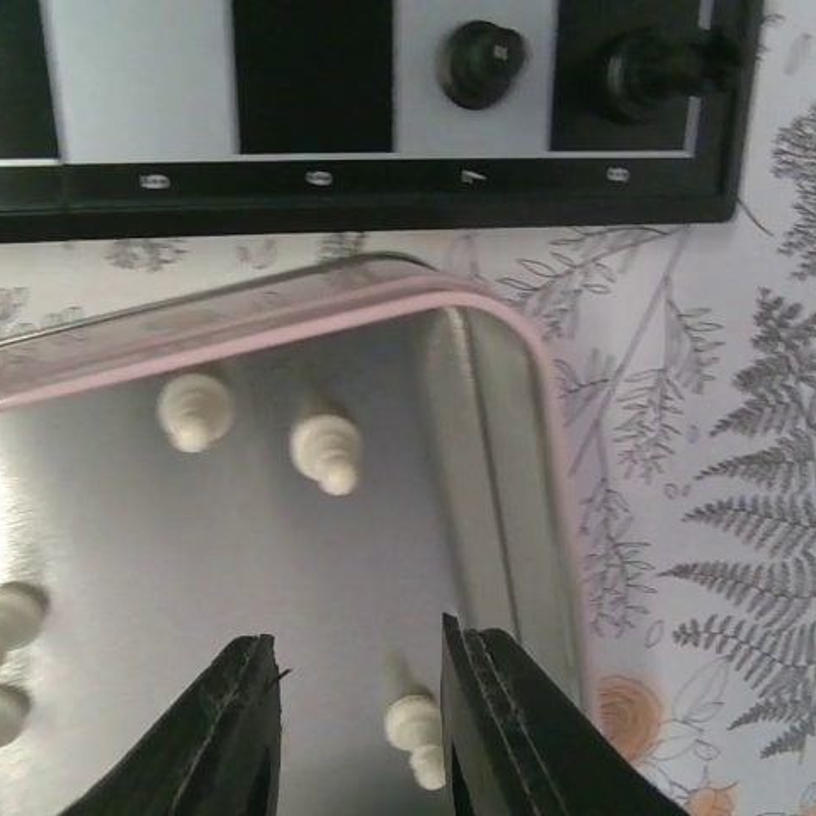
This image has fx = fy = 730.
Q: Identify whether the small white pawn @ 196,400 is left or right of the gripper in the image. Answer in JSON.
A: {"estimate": "left"}
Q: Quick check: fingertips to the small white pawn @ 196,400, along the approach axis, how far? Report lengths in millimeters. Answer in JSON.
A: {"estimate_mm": 71}
